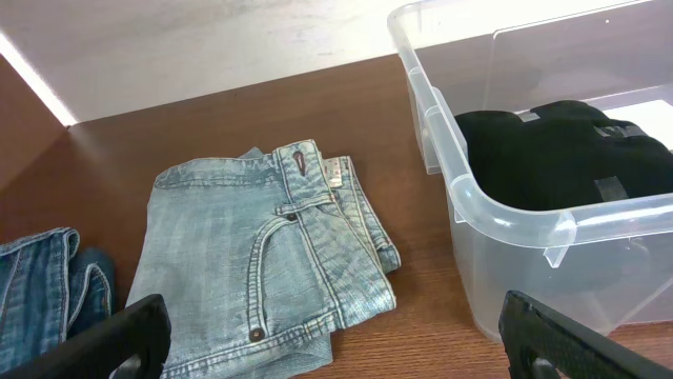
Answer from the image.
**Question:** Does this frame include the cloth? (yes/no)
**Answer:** Yes.

